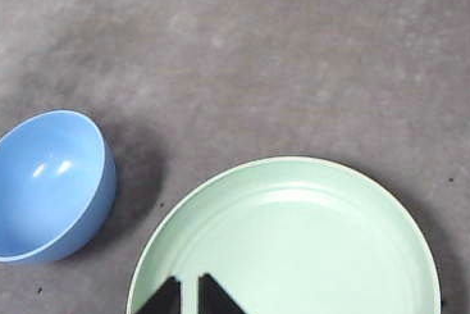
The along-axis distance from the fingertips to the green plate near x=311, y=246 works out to 9.3in.
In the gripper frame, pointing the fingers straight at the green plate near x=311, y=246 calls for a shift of 3.3in right and 4.9in down.
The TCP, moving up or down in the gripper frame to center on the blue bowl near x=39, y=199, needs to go 5.8in down.
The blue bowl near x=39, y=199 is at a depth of 20.0in.
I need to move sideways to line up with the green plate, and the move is 3.3in right.
